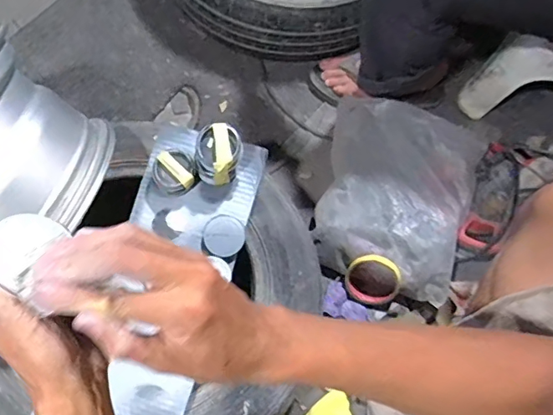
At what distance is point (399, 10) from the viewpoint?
0.741 m

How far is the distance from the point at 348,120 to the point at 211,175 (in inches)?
12.23

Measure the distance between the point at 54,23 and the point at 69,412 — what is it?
3.236ft

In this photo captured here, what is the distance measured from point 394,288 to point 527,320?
0.334m

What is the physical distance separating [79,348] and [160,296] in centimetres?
6.9

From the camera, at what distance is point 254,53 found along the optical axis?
1075 mm

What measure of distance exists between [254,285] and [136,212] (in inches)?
8.15

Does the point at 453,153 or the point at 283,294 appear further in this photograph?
the point at 453,153

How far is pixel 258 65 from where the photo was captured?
107.2 cm

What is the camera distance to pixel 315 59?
1.068 metres

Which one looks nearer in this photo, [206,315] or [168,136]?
[206,315]

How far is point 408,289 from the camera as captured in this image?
87.2 cm

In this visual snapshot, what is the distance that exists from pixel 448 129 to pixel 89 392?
0.748 meters

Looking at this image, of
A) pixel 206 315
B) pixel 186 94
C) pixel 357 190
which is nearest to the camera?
pixel 206 315

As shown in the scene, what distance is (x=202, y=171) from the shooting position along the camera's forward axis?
71.4 cm

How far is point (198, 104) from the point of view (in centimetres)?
101.0

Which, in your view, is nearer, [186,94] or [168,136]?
[168,136]

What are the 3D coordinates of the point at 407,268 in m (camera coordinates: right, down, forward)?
(0.204, 0.108, 0.861)

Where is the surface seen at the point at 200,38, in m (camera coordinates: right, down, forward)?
(-0.169, -0.340, 1.056)

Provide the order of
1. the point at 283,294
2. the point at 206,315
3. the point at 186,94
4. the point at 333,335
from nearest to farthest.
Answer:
the point at 206,315, the point at 333,335, the point at 283,294, the point at 186,94

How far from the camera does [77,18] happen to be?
3.440 feet

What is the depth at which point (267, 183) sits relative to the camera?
2.473 ft

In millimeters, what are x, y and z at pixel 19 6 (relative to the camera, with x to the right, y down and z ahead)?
(-556, -430, 1030)
